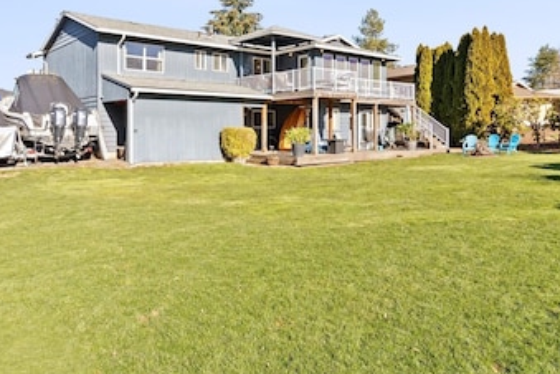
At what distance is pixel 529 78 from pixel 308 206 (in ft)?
213

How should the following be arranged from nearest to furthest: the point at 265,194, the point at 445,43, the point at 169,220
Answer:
the point at 169,220 < the point at 265,194 < the point at 445,43

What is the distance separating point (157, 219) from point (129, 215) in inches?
30.0

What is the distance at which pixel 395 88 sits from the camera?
2654cm

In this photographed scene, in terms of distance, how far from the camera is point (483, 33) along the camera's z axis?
26.3 m

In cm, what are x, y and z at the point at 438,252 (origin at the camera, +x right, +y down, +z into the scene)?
(204, 80, 643)

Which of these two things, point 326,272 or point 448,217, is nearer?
point 326,272

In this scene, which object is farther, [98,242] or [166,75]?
[166,75]

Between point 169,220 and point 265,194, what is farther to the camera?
point 265,194

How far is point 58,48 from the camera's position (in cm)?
2286

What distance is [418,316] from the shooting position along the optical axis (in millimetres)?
4677

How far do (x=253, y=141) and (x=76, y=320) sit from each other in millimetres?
16959

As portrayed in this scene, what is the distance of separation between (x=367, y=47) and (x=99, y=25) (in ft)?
143

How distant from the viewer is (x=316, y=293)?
5.33m

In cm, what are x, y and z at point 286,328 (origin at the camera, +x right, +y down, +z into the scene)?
(6, 125, 463)

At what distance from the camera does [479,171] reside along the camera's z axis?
15707mm

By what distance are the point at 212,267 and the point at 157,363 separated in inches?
87.1

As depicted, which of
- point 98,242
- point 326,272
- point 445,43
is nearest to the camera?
point 326,272

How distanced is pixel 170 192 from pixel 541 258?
9.31 metres

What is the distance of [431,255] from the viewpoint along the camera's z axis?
6.31m

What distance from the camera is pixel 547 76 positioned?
61.2 metres

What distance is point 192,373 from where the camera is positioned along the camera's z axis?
402cm

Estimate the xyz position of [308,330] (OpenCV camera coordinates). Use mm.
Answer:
(251, 1247, 4570)
